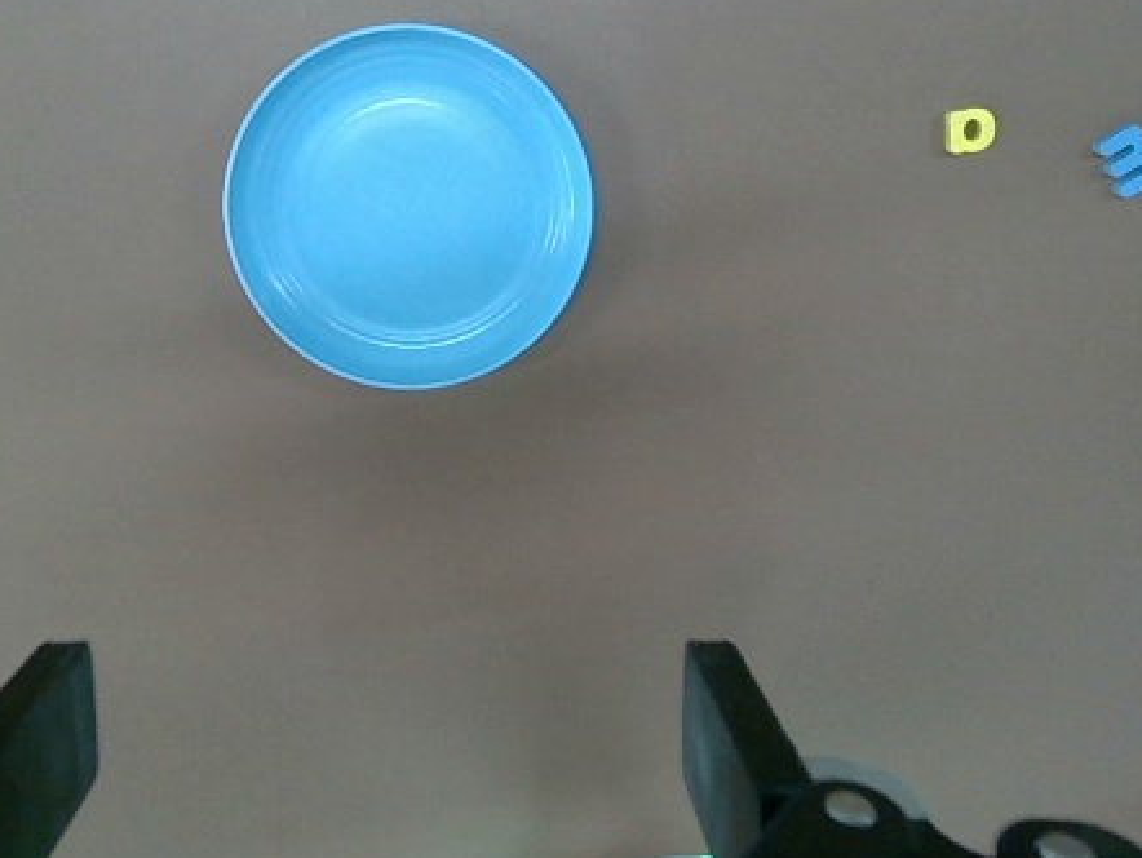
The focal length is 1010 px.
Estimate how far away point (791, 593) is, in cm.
60.8
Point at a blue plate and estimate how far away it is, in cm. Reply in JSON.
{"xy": [409, 171], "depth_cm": 54.6}
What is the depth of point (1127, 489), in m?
0.593
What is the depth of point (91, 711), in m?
0.158
